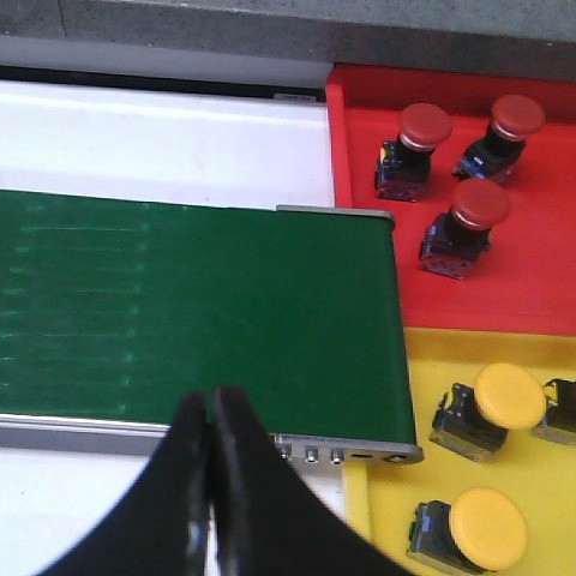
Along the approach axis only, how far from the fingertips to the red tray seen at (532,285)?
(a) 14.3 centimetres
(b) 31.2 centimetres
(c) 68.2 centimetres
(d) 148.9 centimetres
(b)
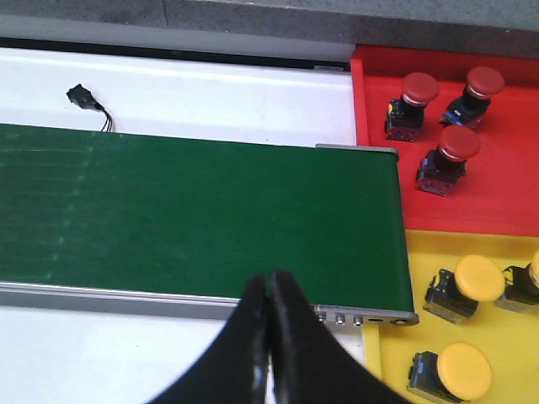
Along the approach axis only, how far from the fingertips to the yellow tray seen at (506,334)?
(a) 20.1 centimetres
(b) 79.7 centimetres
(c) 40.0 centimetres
(a)
